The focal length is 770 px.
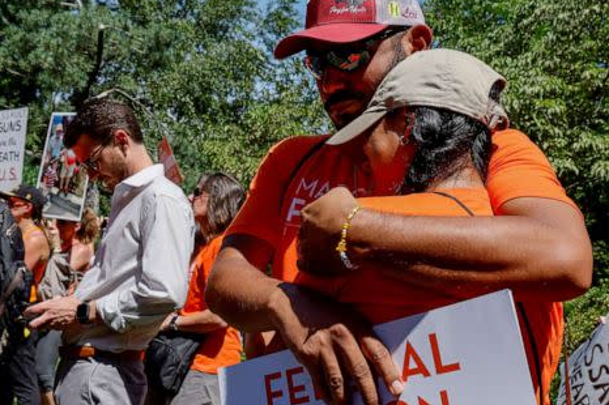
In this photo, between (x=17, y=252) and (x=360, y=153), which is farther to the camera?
(x=17, y=252)

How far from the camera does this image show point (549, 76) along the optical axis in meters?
18.0

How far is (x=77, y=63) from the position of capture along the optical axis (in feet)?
81.9

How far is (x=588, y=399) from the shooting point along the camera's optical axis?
4598 mm

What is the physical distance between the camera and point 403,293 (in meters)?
1.26

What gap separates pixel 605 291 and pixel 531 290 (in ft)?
36.1

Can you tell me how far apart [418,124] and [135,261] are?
7.17 ft

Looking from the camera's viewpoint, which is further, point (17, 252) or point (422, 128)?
point (17, 252)

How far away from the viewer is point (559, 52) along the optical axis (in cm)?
1870

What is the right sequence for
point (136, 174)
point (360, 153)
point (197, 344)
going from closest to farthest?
point (360, 153)
point (136, 174)
point (197, 344)

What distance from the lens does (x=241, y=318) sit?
145cm

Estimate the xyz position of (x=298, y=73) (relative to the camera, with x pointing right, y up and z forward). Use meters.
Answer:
(-0.19, 4.20, 25.33)

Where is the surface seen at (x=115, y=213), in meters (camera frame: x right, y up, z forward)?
(-0.83, -0.05, 3.44)

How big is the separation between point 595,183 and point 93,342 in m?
18.8

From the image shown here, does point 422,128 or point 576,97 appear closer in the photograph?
point 422,128

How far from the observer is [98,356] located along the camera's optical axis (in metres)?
3.28

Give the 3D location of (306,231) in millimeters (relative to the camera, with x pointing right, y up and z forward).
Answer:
(3, -48, 1259)

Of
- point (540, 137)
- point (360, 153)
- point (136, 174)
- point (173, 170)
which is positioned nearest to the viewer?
point (360, 153)

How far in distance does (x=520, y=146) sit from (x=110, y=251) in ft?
7.51

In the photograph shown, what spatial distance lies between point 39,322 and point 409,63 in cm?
244

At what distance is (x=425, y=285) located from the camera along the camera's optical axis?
1.20 metres

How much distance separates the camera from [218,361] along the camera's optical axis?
442cm

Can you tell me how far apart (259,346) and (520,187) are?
685 mm
